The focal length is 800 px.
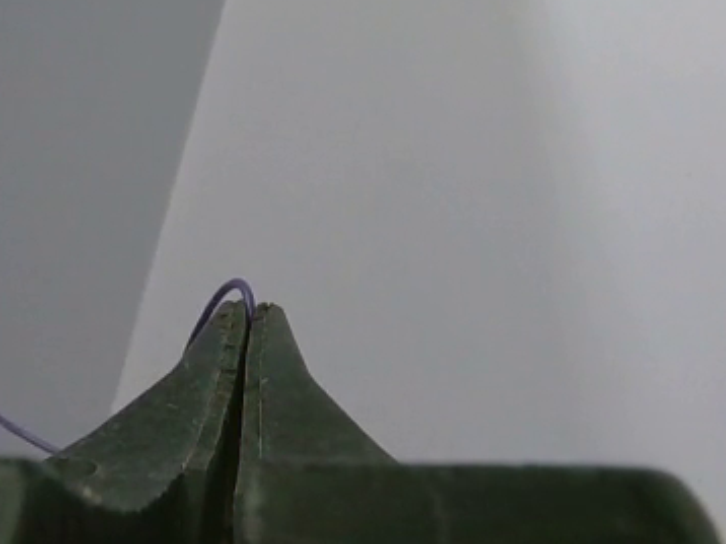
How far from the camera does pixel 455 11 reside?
1.665 ft

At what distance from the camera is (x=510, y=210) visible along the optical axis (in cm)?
46.5

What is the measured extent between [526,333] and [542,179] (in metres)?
0.086

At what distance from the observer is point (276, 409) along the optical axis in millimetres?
94

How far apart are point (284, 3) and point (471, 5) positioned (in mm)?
188

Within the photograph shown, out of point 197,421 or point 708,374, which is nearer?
point 197,421

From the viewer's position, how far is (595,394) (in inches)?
16.48

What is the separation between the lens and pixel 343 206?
1.830 ft

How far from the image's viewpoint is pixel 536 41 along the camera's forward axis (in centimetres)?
46.4

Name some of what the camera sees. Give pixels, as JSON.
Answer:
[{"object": "thin purple wire", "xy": [236, 283]}]

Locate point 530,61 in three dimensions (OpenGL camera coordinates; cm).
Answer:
(9.6, 12.2, -46.6)

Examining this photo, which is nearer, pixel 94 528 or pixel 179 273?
pixel 94 528

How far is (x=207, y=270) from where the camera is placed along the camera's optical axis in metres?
0.662

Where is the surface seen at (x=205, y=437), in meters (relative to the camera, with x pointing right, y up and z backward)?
(-0.017, -0.018, -0.085)

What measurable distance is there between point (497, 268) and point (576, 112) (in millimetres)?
96

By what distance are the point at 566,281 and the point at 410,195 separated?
124 millimetres

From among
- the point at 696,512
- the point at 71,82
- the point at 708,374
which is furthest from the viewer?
the point at 71,82

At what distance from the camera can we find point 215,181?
0.667 meters
